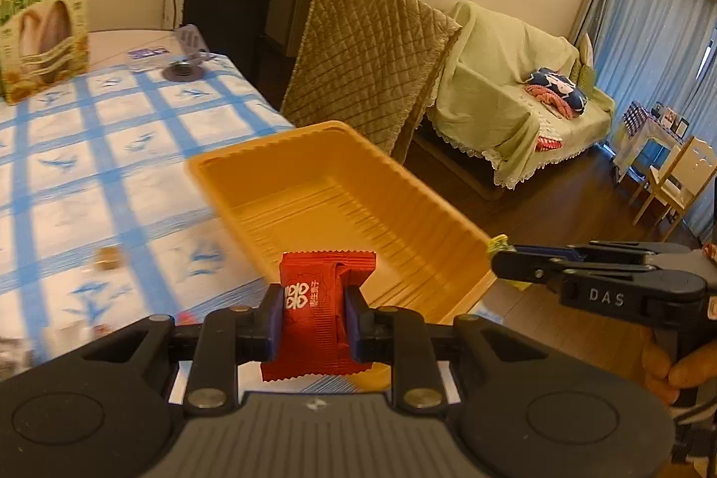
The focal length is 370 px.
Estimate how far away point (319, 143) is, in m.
0.451
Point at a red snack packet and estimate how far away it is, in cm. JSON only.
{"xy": [320, 311], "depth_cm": 12.3}
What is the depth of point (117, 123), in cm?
48.6
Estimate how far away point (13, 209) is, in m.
0.326
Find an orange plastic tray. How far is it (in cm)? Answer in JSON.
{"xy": [246, 167], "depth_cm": 39.2}
